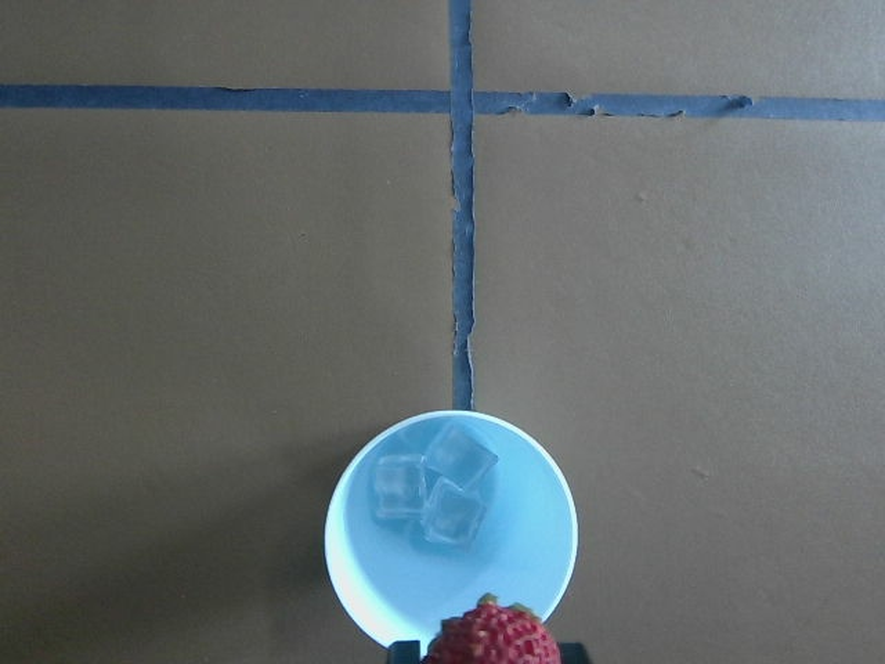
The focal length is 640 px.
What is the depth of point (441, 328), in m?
0.29
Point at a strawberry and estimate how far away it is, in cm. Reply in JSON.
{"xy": [492, 635], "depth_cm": 14.5}
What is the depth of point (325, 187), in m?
0.29
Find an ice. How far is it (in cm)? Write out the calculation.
Position in the image: (401, 484)
Opposite edges: (399, 455), (399, 518)
Span in the image = 518 - 455 = 63 px
Actual span ≈ 2.6 cm
Distance from the camera = focal length · actual span / span in the image = 640 · 2.6 / 63 = 26.4 cm
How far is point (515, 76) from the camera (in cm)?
29.5
